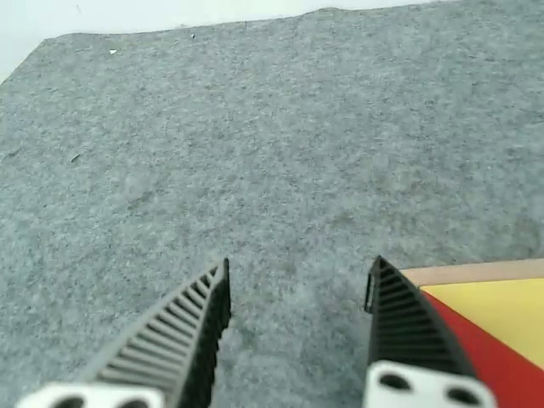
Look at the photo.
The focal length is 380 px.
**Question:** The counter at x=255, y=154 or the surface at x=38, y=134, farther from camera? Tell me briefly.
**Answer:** The surface at x=38, y=134 is farther.

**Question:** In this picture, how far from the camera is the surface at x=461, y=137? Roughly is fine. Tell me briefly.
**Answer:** That's 230 mm.

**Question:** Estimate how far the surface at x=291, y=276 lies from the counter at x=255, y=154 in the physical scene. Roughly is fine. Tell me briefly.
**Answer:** That's roughly 96 mm.

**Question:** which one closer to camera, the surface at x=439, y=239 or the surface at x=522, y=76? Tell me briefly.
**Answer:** The surface at x=439, y=239 is the nearer one.

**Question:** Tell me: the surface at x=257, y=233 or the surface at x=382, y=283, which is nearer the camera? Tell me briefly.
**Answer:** The surface at x=382, y=283 is closest.

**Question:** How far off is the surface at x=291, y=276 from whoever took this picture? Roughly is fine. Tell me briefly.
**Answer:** 197 mm, roughly.

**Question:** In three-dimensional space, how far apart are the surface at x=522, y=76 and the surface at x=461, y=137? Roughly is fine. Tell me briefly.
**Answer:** Just about 72 mm.

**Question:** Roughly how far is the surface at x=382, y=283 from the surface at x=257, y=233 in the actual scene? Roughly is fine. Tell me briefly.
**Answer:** Close to 111 mm.

